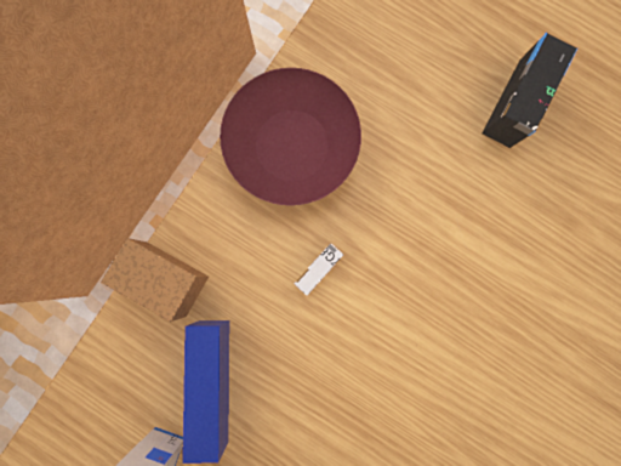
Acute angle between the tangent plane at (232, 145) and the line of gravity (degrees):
40
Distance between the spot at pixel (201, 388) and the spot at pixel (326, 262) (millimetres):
155
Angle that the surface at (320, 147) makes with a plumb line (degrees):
90
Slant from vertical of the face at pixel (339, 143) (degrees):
50
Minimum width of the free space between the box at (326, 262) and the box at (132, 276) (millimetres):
83
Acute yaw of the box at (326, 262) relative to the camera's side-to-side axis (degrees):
48
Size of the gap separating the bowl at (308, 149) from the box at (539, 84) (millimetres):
125
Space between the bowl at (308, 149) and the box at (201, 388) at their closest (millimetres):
116
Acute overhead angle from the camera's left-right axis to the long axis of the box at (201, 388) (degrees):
89
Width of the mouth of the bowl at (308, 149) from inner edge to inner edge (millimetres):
128
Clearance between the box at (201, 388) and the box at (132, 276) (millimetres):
12
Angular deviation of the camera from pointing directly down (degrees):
6
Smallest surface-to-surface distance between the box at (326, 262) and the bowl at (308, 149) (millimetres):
45
